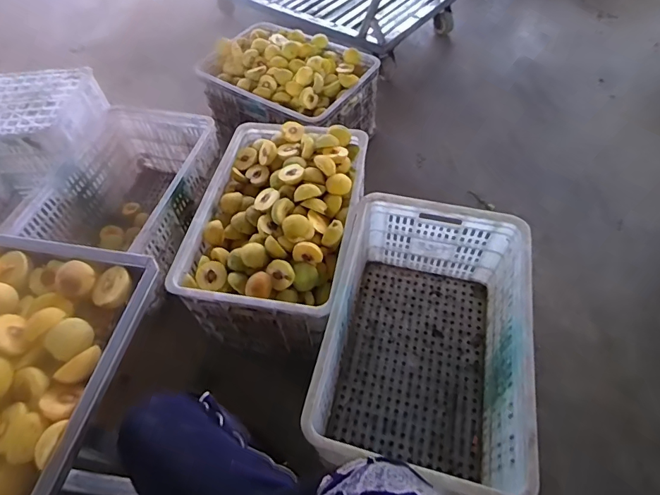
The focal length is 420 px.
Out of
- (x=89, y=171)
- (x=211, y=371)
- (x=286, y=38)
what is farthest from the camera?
(x=286, y=38)

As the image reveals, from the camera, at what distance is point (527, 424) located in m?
0.686

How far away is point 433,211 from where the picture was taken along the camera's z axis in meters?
0.932

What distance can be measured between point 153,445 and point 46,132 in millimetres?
982

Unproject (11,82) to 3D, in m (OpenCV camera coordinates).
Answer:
(-0.988, -0.511, 1.235)

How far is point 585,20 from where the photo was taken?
1698mm

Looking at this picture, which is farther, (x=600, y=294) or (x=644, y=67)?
(x=644, y=67)

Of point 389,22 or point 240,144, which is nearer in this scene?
point 240,144

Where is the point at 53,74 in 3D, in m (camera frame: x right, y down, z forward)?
(-0.866, -0.541, 1.247)

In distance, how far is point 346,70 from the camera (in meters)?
1.204

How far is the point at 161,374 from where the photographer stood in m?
1.031

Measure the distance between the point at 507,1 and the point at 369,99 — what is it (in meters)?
1.180

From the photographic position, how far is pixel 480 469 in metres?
0.860

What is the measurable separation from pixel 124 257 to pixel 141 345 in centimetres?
40.4

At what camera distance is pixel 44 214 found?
3.385 feet

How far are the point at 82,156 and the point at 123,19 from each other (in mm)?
1237

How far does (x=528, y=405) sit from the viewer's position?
696 millimetres

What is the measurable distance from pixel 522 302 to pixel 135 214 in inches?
40.07

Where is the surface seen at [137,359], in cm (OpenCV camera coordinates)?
(-47.0, 26.9, 103.5)

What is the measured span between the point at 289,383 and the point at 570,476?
575 mm

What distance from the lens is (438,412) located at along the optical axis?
93.6 centimetres

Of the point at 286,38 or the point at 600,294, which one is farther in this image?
the point at 286,38

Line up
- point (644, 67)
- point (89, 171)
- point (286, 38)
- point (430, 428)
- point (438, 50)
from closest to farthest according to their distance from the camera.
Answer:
point (430, 428), point (89, 171), point (286, 38), point (644, 67), point (438, 50)
